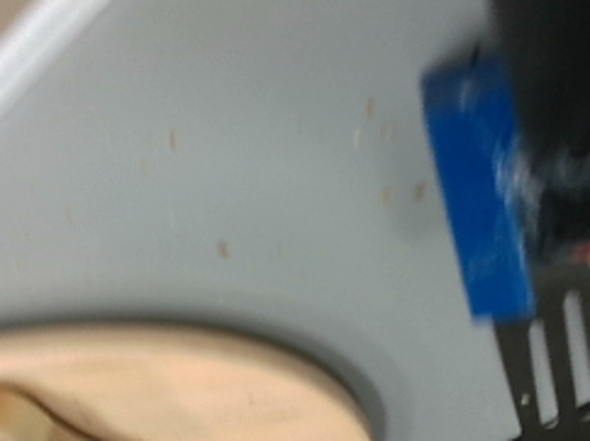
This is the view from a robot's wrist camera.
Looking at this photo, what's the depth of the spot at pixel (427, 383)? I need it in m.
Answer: Looks like 0.222 metres.
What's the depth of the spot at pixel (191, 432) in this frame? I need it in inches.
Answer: 8.3 inches from the camera.
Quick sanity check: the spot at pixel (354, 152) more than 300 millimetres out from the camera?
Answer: No.
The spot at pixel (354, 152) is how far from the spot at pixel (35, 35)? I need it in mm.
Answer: roughly 74 millimetres
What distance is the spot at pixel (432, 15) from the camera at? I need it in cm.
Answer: It's 15.5 centimetres away.
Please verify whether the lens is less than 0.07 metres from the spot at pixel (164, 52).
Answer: No.
